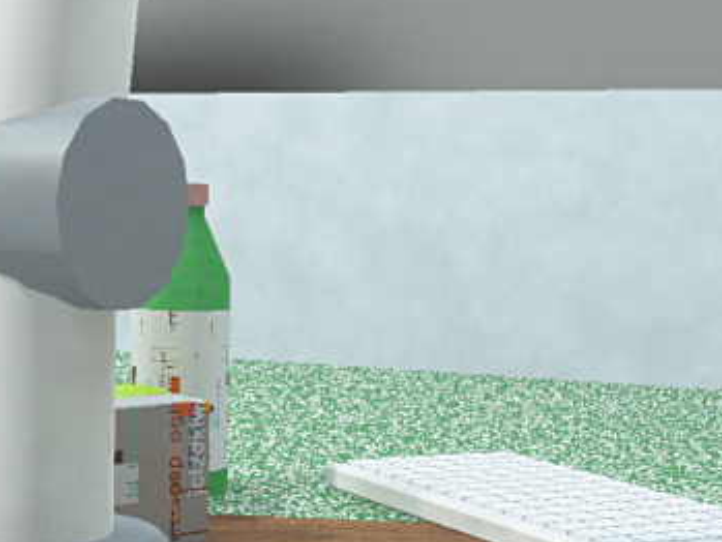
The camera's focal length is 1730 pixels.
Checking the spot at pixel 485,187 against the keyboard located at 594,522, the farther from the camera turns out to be the spot at pixel 485,187.
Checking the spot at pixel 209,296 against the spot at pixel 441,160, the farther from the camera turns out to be the spot at pixel 441,160.
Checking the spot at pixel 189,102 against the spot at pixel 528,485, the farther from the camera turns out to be the spot at pixel 189,102.
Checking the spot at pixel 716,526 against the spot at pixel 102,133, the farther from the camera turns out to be the spot at pixel 716,526.
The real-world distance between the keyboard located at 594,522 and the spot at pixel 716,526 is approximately 5.9 cm.
